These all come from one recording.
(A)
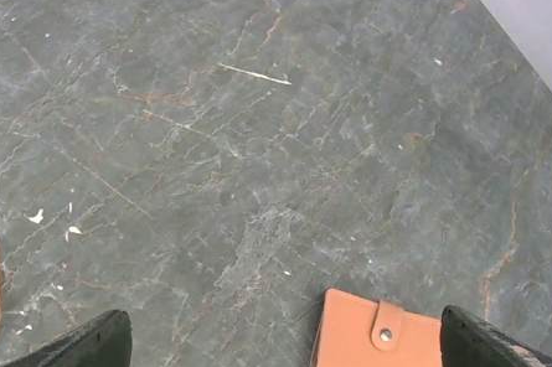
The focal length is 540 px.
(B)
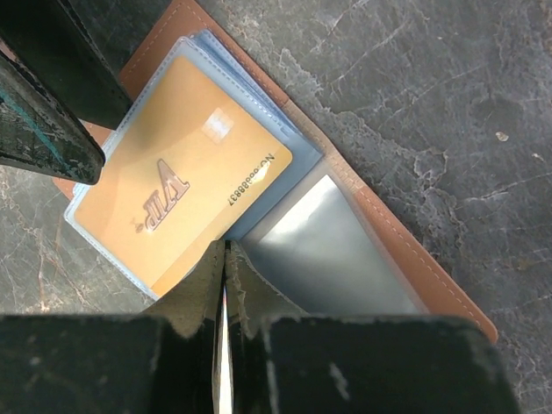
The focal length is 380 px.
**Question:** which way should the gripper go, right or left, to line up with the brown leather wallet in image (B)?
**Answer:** left

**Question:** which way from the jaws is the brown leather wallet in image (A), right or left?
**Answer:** right

